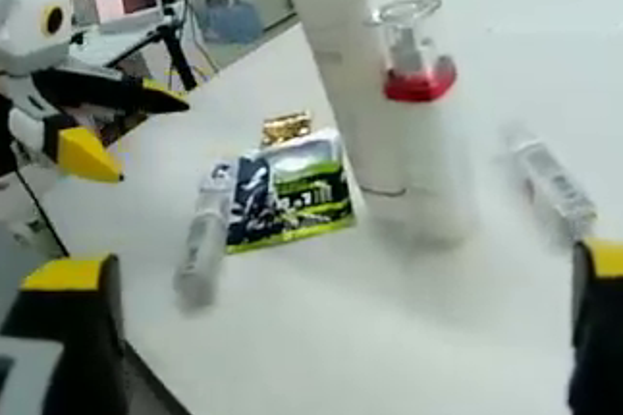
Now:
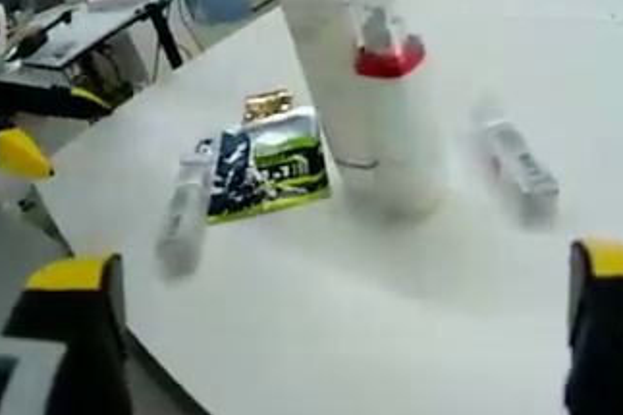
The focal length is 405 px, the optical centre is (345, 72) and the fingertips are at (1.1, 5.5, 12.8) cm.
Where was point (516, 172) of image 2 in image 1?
[552, 195]
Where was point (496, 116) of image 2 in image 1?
[527, 137]
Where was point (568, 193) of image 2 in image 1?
[603, 215]
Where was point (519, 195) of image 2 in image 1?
[557, 220]
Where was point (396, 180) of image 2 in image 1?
[425, 207]
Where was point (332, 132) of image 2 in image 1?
[358, 158]
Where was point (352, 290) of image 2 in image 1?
[380, 324]
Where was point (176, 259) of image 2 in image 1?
[195, 292]
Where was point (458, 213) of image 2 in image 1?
[490, 240]
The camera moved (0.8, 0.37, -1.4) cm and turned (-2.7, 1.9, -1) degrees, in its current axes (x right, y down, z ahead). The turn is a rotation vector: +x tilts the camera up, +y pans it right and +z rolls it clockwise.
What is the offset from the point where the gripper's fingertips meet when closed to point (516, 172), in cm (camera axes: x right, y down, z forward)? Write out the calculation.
Match in image 1: (552, 195)
Lens distortion: too large to triangulate
Estimated depth: about 25.7 cm
Right of the camera: about 11.9 cm
Down from the camera: about 6.9 cm
Offset = (right, down, depth) - fingertips = (11.9, 6.9, 25.7) - (1.1, 5.5, 12.8) = (10.8, 1.4, 12.9) cm
Would the fingertips close on that exact spot? no
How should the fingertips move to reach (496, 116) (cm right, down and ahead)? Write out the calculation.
Match in image 1: (527, 137)
Lens distortion: too large to triangulate
Estimated depth: about 31.8 cm
Right of the camera: about 12.5 cm
Down from the camera: about 3.6 cm
Offset = (right, down, depth) - fingertips = (12.5, 3.6, 31.8) - (1.1, 5.5, 12.8) = (11.4, -1.9, 19.0) cm
Would the fingertips close on that exact spot? no
